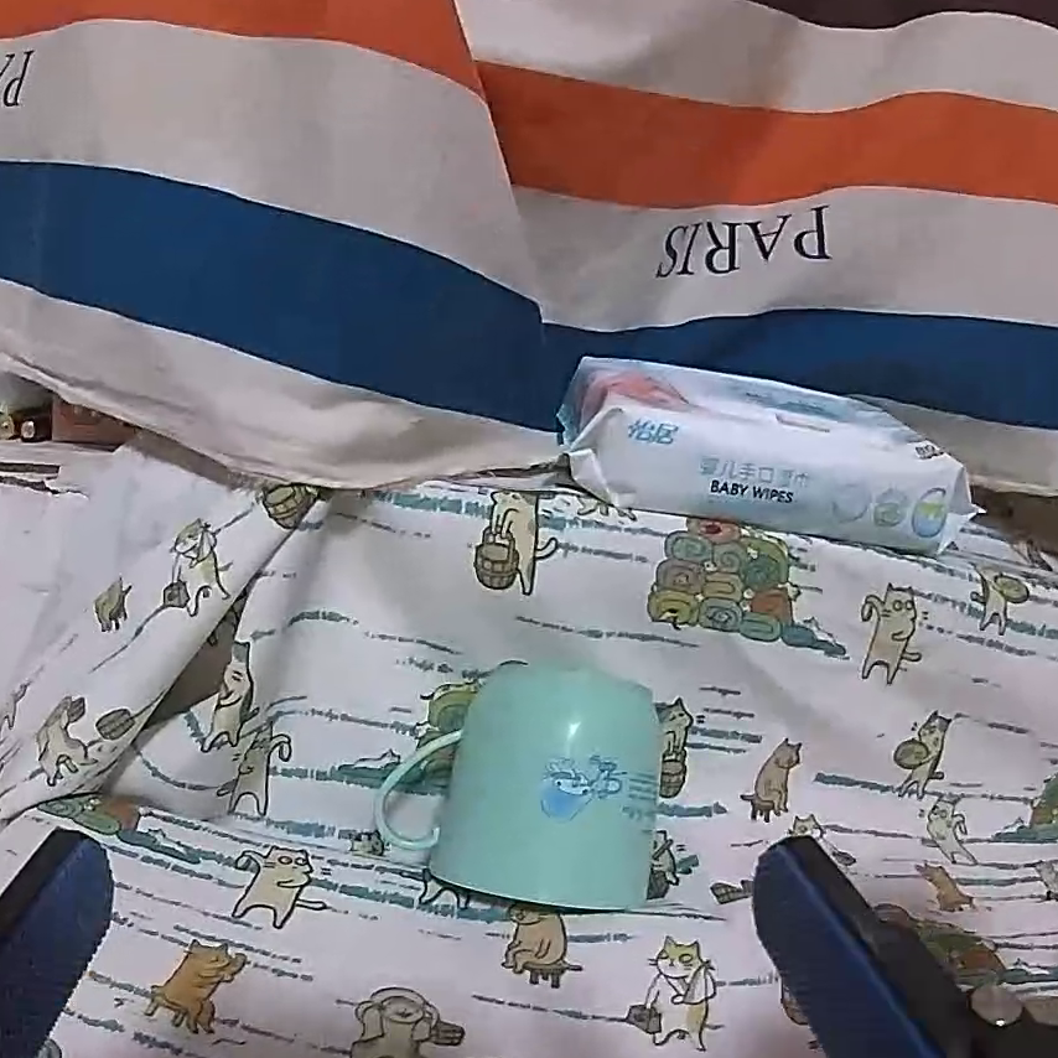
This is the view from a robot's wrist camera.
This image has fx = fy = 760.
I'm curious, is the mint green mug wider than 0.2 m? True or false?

false

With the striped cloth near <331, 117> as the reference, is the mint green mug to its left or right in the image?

right

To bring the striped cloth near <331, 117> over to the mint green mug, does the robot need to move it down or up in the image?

down

